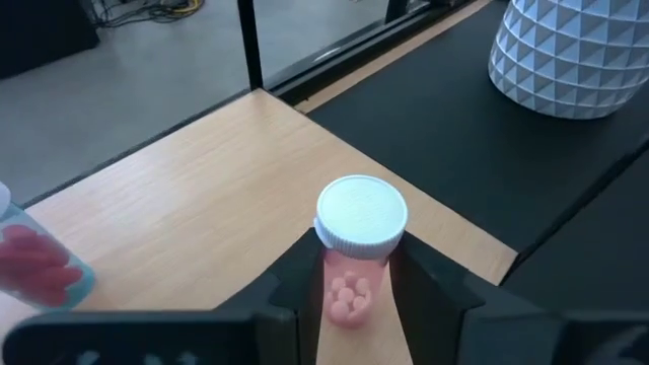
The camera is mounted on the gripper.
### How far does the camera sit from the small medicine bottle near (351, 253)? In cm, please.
9.1 centimetres.

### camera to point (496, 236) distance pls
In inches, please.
8.4 inches.

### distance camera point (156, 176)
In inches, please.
7.3 inches.

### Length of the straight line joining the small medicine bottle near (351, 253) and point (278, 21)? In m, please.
2.455 metres.

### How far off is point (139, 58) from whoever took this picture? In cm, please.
191.1 centimetres.

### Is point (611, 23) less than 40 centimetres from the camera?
Yes.

